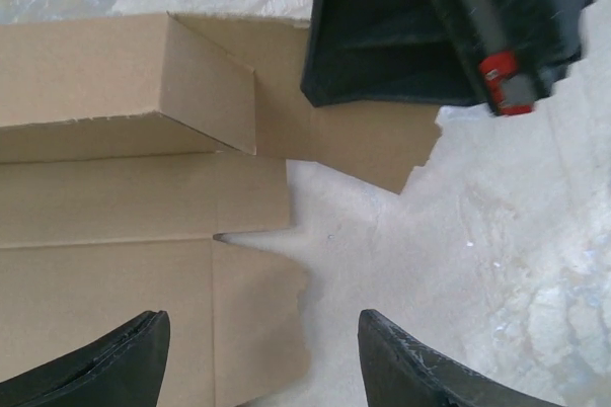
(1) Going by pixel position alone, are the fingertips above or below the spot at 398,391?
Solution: above
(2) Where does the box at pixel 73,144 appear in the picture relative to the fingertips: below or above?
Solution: above
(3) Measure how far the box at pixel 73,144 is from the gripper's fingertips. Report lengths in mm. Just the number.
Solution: 154
